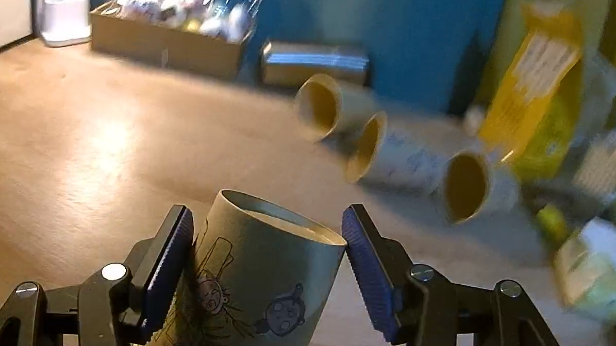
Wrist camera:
Suppose the paper cup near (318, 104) and the yellow pouch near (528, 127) swapped spots. In the image, which side of the paper cup would the yellow pouch then be on: right or left? -> left
Someone facing the camera is told to glance toward the yellow pouch. With 12 o'clock straight ahead, should they glance nearer 9 o'clock or 3 o'clock? -> 9 o'clock
